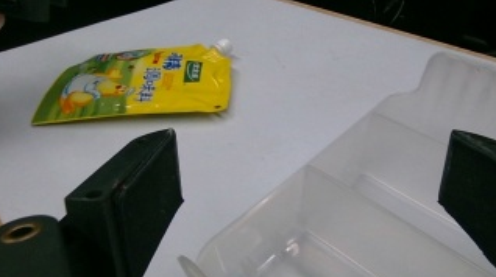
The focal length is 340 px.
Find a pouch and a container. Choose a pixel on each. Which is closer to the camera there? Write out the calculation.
Pouch: pixel (138, 81), depth ≈ 37.5 cm
Container: pixel (387, 221), depth ≈ 17.3 cm
Depths: 17.3 < 37.5
Closer to the camera: container
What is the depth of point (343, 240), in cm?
21.1
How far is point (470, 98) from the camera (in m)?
0.247
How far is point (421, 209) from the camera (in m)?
0.251
